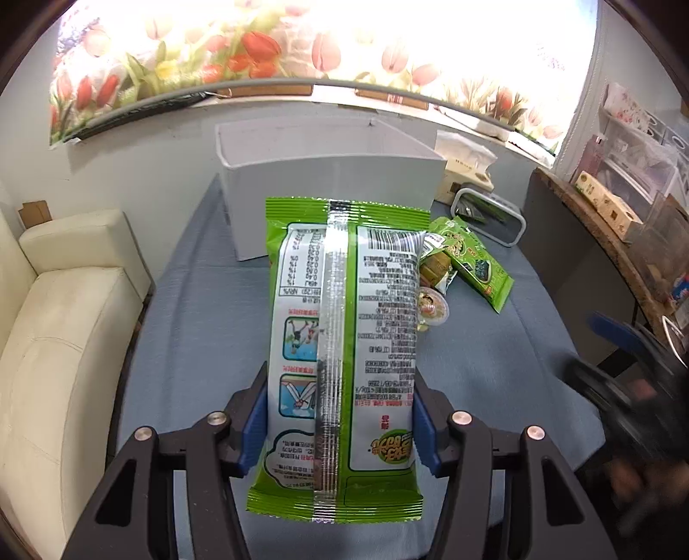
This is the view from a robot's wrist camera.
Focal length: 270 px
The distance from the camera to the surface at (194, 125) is 443 mm.
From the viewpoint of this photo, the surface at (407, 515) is 80 mm away.
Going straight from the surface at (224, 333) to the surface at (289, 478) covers 178 mm.
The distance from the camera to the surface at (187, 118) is 425 mm.
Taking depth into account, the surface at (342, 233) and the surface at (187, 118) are 607 mm apart.
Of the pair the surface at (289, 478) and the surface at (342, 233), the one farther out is the surface at (342, 233).
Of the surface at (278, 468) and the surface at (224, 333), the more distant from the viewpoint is the surface at (224, 333).
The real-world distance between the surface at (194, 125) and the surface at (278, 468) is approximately 662 mm.
